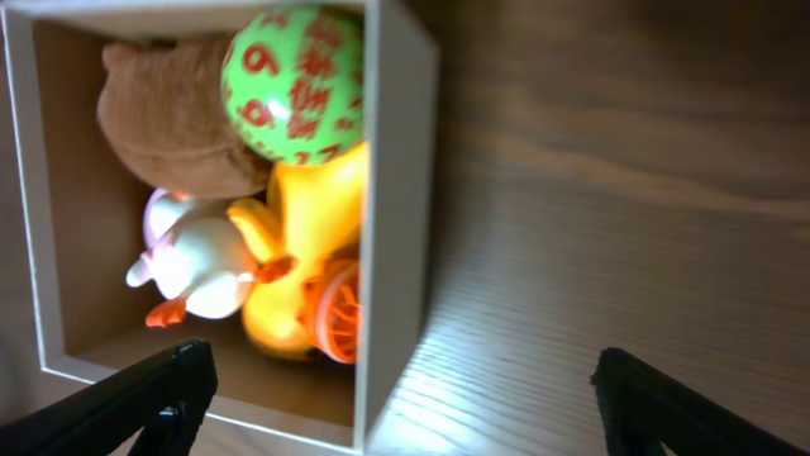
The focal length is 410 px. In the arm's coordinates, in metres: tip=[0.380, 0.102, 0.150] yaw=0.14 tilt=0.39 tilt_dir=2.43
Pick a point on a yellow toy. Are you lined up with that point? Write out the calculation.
Yellow toy: at (299, 229)
Spot straight below the gripper: (471, 249)
Offset right in the image ≈ -0.079 m
Offset up in the image ≈ 0.018 m
Image right, in the arm's axes = (cos(yaw), sin(yaw)) = (cos(0.14), sin(0.14)) = (0.990, 0.140)
Image up, in the arm's axes = (-sin(yaw), cos(yaw)) = (-0.140, 0.990)
Move = offset right * image right + offset up * image up = -0.079 * (0.990, 0.140) + 0.018 * (-0.140, 0.990) = (-0.081, 0.007) m
Goal = tip + move = (0.380, 0.102) + (-0.081, 0.007) = (0.299, 0.109) m
Distance to move = sqrt((-0.081)^2 + 0.007^2) = 0.081 m
Lined up (within 0.02 m)? 0.081 >= 0.02, so no
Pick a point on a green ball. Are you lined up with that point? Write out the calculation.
Green ball: at (294, 58)
Spot straight below the gripper: (471, 249)
Offset right in the image ≈ -0.054 m
Offset up in the image ≈ 0.087 m
Image right, in the arm's axes = (cos(yaw), sin(yaw)) = (cos(0.14), sin(0.14)) = (0.990, 0.140)
Image up, in the arm's axes = (-sin(yaw), cos(yaw)) = (-0.140, 0.990)
Move = offset right * image right + offset up * image up = -0.054 * (0.990, 0.140) + 0.087 * (-0.140, 0.990) = (-0.066, 0.079) m
Goal = tip + move = (0.380, 0.102) + (-0.066, 0.079) = (0.314, 0.181) m
Distance to move = sqrt((-0.066)^2 + 0.079^2) = 0.103 m
Lined up (within 0.02 m)? 0.103 >= 0.02, so no
